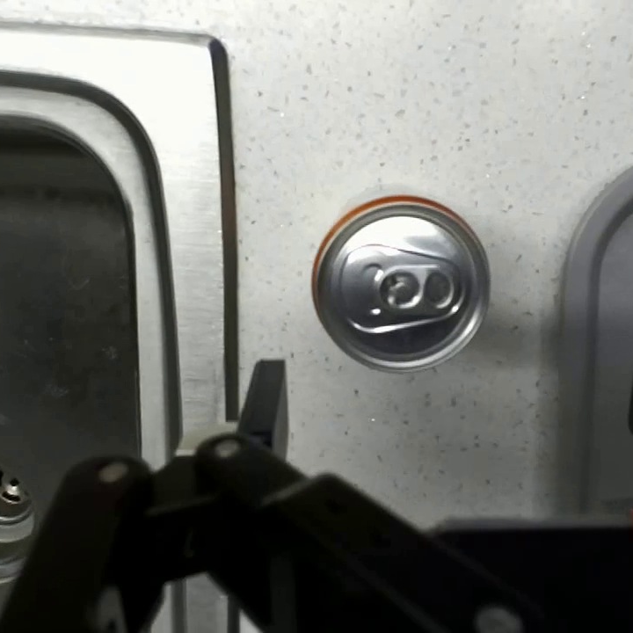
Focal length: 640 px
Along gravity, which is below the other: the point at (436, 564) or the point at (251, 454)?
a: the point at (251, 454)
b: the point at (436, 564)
a
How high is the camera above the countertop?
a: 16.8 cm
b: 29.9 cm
b
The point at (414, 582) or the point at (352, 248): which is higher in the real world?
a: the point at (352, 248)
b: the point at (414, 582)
b
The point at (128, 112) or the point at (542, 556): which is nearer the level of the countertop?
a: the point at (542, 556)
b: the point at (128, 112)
b
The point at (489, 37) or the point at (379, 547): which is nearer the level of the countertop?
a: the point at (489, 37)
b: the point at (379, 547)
a
